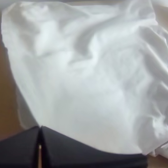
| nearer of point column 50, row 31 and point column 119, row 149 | Point column 119, row 149 |
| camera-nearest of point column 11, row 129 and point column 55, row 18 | Point column 11, row 129 |
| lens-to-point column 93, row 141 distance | 31 cm |
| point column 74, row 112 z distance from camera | 33 cm |
